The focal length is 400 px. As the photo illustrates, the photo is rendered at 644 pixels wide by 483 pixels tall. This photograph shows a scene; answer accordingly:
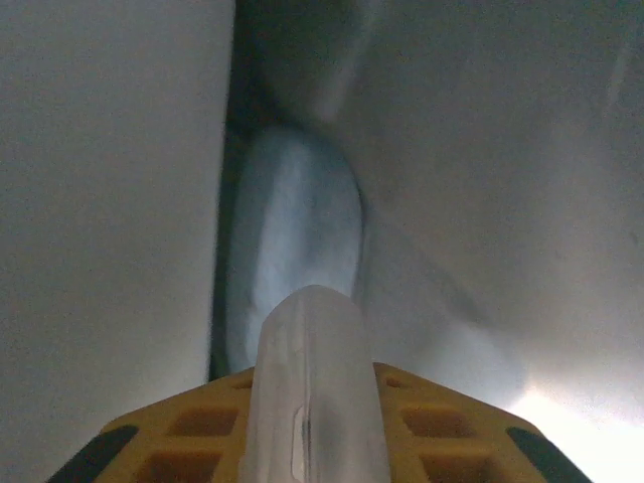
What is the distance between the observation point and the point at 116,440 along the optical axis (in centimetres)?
6.0

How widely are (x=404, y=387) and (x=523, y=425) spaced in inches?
0.87

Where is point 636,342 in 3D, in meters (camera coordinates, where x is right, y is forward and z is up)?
(0.087, 0.108, -0.029)

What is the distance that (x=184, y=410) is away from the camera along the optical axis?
7.0cm

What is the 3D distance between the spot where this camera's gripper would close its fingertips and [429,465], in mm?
39

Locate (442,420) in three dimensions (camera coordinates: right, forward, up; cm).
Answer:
(2.3, 7.2, -3.3)

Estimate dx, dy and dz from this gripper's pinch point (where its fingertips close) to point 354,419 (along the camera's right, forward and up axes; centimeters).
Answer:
(0.5, -3.3, 0.6)

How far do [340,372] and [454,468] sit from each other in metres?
0.022

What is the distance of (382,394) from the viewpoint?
74 mm

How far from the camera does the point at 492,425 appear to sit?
6.4 centimetres

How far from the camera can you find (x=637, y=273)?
0.106 meters

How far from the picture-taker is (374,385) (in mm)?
69

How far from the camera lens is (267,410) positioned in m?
0.064

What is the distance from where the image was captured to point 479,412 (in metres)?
0.069

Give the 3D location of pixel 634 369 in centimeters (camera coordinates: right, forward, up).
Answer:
(8.8, 11.0, -3.7)

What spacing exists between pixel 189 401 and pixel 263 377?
0.59 inches

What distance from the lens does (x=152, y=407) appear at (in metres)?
0.070

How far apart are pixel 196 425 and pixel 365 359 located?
0.109ft

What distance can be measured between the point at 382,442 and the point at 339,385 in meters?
0.011
